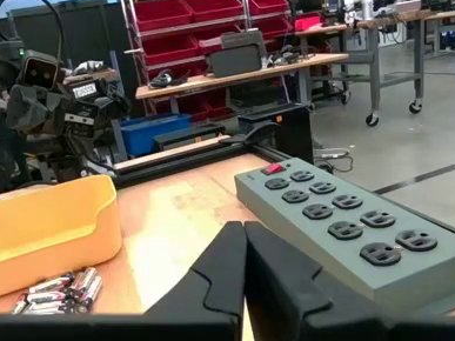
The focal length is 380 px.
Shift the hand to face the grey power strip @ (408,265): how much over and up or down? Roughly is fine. 156 mm to the right, then 130 mm down
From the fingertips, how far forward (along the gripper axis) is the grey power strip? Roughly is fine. 174 mm
